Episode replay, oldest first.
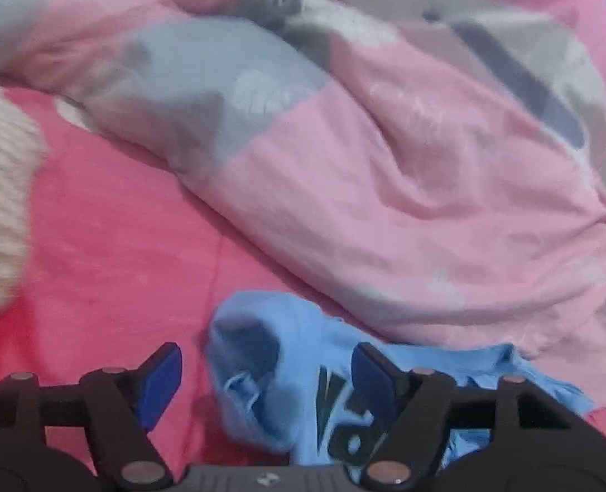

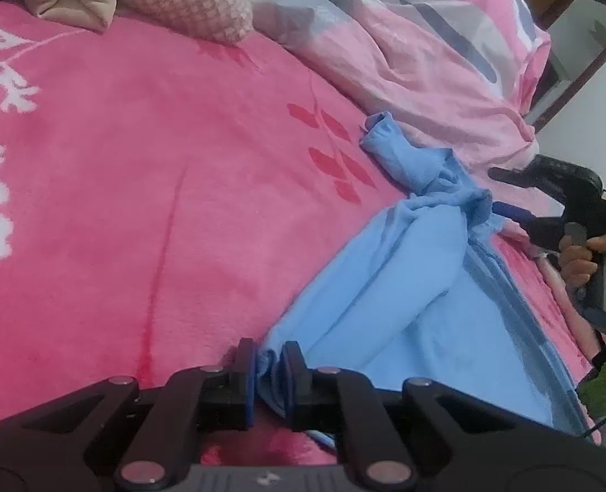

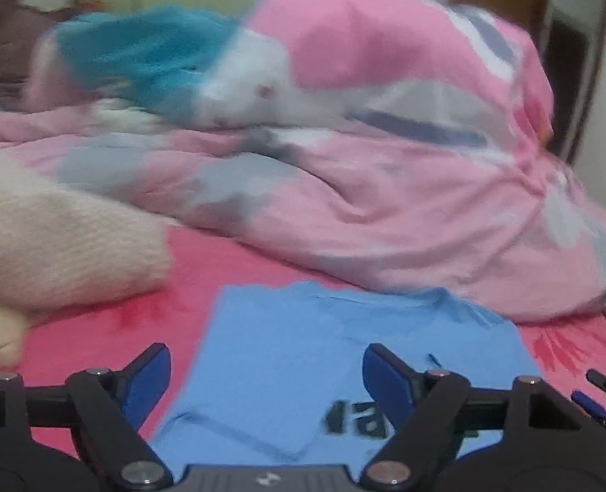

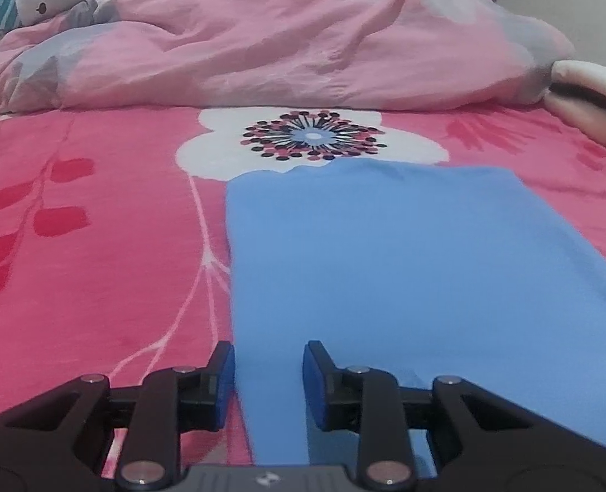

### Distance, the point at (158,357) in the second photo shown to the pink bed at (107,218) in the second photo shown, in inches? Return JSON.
{"result_in": 2.4}

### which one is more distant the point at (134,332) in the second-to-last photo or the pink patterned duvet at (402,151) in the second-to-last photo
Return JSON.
{"result": "pink patterned duvet at (402,151) in the second-to-last photo"}

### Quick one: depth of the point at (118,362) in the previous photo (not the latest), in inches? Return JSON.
{"result_in": 15.1}

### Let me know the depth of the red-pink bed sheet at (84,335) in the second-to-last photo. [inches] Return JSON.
{"result_in": 15.9}

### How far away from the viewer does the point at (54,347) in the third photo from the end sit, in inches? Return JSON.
{"result_in": 4.1}

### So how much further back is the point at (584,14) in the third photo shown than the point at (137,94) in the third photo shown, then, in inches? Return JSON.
{"result_in": 48.7}

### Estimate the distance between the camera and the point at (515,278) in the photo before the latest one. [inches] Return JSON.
{"result_in": 23.2}

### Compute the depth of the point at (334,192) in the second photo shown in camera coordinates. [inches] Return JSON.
{"result_in": 13.1}

